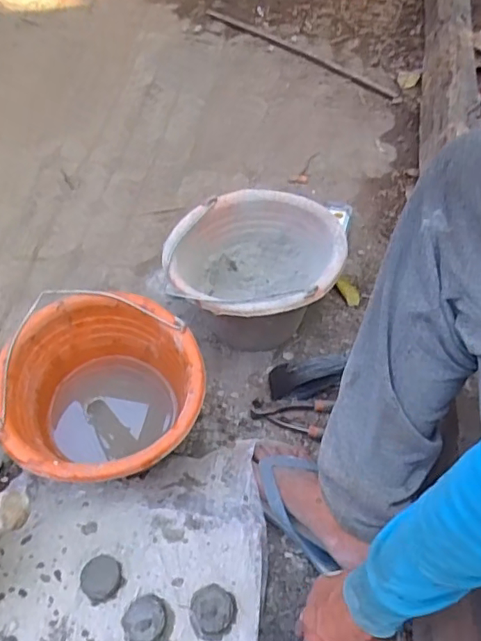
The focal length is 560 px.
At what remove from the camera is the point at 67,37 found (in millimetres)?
1533

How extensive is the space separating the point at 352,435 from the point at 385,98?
98.6 cm

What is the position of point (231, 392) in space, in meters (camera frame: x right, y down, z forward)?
(-0.014, 0.109, 0.842)

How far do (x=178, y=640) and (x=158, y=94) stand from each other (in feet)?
3.941

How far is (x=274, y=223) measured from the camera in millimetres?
911

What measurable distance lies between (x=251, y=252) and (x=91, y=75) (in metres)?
0.771

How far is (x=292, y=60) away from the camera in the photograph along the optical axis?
146.0cm

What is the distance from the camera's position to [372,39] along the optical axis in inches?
58.10

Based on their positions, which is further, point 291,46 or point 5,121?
point 291,46

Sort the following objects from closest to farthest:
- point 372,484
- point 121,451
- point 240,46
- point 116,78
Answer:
point 372,484
point 121,451
point 116,78
point 240,46

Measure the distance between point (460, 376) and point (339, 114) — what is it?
93.7cm

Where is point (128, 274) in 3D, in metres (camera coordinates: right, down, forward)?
(-0.201, -0.082, 1.006)

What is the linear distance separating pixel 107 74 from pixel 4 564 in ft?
3.868

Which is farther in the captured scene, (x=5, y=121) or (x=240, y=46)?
(x=240, y=46)

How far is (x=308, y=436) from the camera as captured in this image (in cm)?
78.6

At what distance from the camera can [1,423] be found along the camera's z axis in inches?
24.68

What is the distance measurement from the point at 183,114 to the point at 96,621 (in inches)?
43.90

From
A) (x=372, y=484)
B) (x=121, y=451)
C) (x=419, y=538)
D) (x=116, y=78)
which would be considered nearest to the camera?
(x=419, y=538)

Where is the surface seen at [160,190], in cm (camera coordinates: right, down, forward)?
(-16.6, -26.8, 116.1)

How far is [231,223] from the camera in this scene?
0.901 meters

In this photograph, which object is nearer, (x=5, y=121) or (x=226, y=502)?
(x=226, y=502)

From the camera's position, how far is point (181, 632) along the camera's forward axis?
583mm

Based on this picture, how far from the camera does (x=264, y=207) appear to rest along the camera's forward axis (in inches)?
35.08
